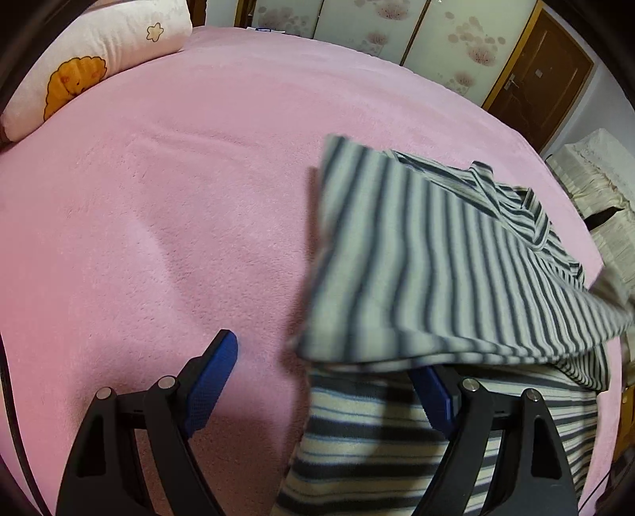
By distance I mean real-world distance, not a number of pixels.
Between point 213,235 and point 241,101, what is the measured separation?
20.9 centimetres

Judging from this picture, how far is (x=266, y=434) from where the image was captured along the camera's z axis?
8.8 cm

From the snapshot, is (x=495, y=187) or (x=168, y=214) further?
(x=495, y=187)

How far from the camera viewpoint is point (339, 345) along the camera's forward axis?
0.338 ft

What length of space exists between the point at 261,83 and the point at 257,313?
34.4 centimetres

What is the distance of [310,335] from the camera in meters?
0.106

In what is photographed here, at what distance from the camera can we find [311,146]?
19.9 cm

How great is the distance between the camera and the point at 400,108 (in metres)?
0.341

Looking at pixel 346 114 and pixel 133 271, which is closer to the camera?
pixel 133 271

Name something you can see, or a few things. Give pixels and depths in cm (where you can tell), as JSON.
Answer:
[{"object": "pillow", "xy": [79, 71]}, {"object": "navy-and-cream striped garment", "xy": [436, 270], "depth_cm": 14.0}, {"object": "brown door", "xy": [535, 79]}, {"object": "pink bed", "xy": [158, 198], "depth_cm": 13.7}]

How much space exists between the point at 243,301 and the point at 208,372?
0.044 meters

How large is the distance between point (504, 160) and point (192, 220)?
1.964 ft

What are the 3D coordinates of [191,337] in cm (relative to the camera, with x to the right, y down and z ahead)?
(-6.0, 3.3, 10.1)

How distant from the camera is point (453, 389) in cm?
6.9

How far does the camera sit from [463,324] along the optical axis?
123 mm

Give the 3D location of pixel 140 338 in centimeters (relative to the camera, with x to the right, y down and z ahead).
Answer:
(-8.7, 3.5, 9.3)

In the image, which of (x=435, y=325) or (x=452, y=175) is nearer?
(x=435, y=325)

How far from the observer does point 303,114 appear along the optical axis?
236 mm
